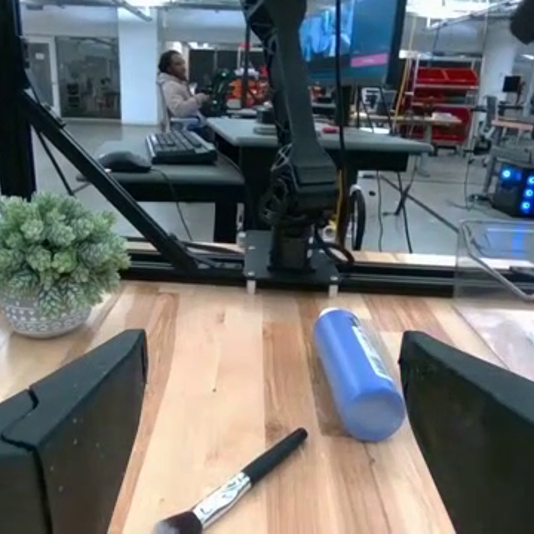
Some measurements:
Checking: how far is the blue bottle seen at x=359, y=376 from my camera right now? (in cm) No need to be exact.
37 cm
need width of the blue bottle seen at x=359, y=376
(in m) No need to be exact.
0.05 m
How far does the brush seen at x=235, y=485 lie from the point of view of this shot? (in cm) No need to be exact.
31 cm
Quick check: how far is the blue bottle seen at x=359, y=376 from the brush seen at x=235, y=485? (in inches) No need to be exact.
5 in
